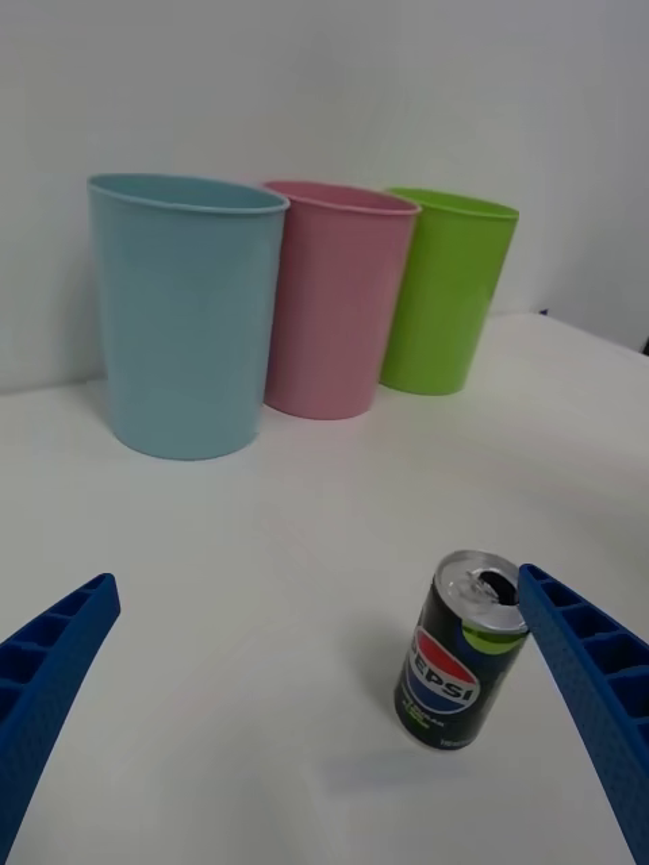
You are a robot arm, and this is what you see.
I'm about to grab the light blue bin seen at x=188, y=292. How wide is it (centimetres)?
14.1

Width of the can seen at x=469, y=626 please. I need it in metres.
0.048

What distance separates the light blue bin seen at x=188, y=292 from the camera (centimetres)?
40.6

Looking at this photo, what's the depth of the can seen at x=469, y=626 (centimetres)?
24.3

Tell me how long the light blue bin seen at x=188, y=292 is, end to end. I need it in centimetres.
26.4

